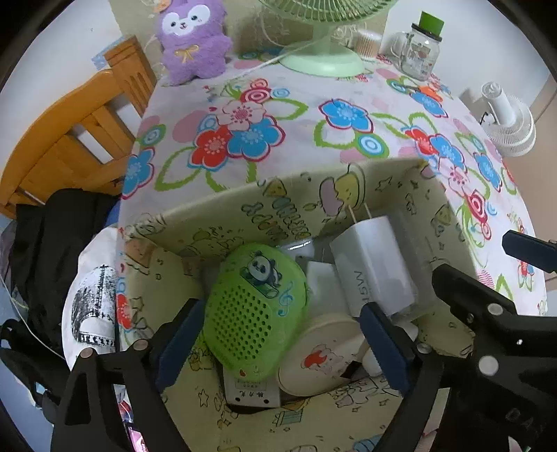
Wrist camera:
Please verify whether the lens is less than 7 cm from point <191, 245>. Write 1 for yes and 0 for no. 0
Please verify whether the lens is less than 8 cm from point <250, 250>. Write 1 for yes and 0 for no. 0
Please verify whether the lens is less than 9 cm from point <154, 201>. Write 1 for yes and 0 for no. 0
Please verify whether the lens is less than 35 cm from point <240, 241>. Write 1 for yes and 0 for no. 1
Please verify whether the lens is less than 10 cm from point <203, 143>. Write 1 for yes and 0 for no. 0
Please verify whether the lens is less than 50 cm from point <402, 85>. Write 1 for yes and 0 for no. 1
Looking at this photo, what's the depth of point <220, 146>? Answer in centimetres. 24 cm
